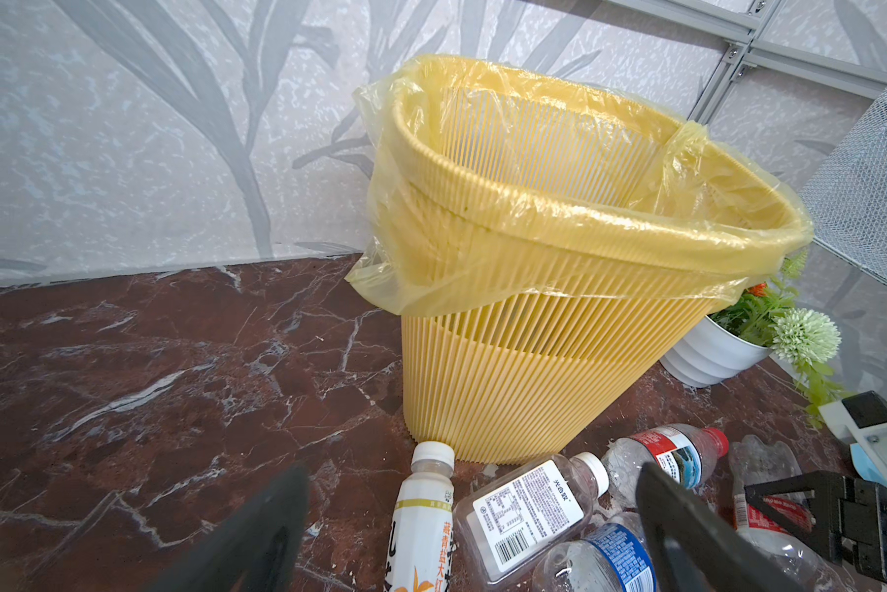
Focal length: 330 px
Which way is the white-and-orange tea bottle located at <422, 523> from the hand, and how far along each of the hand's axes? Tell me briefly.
Approximately 37 mm left, 179 mm down and 97 mm forward.
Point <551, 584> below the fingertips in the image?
Yes.
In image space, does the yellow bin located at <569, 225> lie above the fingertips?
Yes.
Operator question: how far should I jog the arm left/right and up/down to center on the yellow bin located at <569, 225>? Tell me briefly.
Shift 43 mm right and 49 mm up.
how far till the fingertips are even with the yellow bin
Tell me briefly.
The yellow bin: 76 mm.
